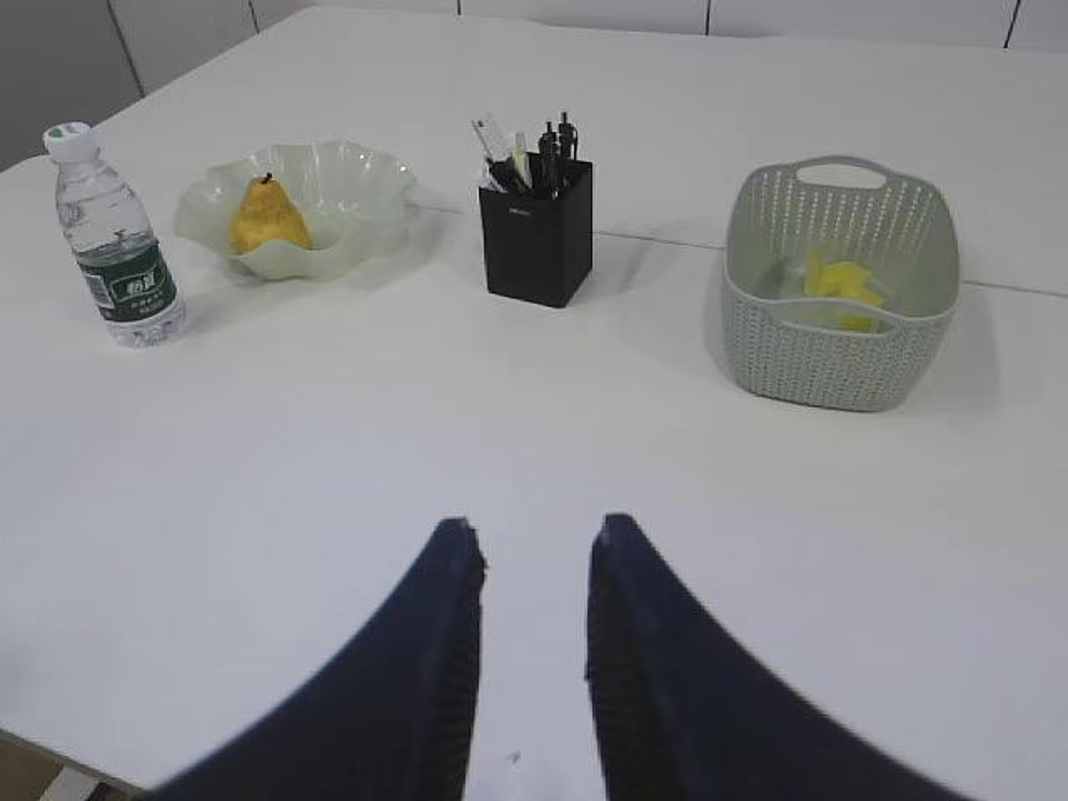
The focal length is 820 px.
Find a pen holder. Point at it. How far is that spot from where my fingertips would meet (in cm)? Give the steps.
Where the fingertips would meet: pixel (529, 539), depth ~ 12.1 cm
Pen holder: pixel (539, 241), depth ~ 66.0 cm
Forward = object depth - fingertip depth = 66.0 - 12.1 = 53.9 cm
Right of the fingertips ~ 0.3 cm
Down from the fingertips ~ -12.8 cm
Straight-line distance = sqrt(forward**2 + right**2 + down**2) = sqrt(53.9**2 + 0.3**2 + (-12.8)**2) = 55.4 cm
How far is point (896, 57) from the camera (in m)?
1.089
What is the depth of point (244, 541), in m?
0.516
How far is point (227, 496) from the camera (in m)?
0.545
